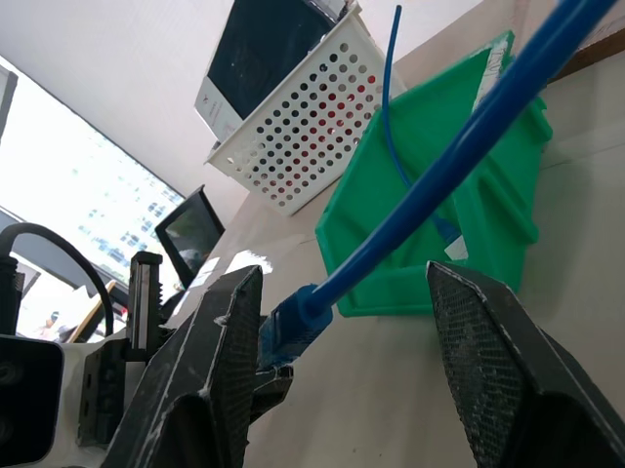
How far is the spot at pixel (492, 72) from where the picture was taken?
20.9 cm
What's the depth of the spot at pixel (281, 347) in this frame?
11.1 cm
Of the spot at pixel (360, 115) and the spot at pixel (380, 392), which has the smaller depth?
the spot at pixel (380, 392)
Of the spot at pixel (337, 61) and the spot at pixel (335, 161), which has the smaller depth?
the spot at pixel (337, 61)
